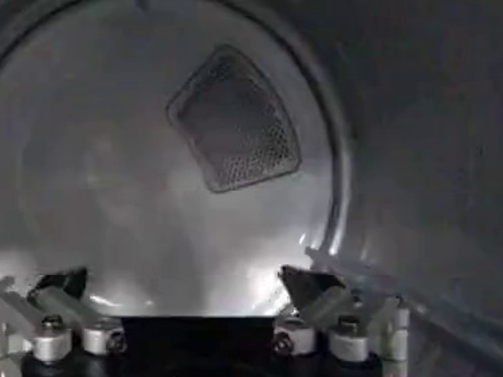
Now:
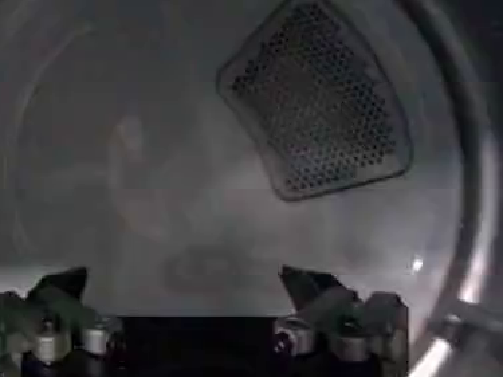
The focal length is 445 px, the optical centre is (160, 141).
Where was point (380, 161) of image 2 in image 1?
[279, 163]
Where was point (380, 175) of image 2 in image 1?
[278, 172]
